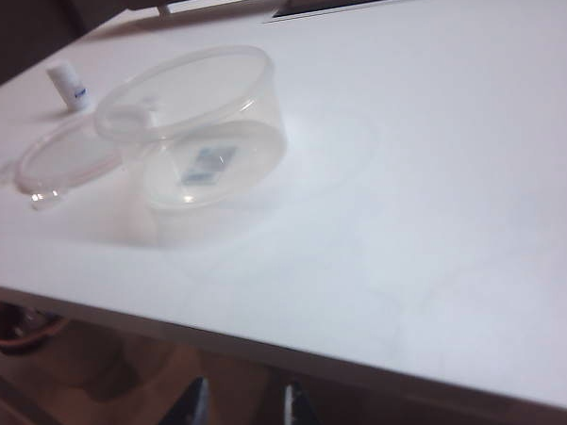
Which of these two is further from the camera: the spot at (50, 141), the spot at (268, 316)?
spot at (50, 141)

which is deeper the spot at (174, 21) or the spot at (429, 404)
spot at (174, 21)

Tell me the distance from the camera to the spot at (365, 257). Answer in mm. Just the number.
263

Tell me the distance from the camera to the spot at (355, 24). Answer in mm. Just the number.
576

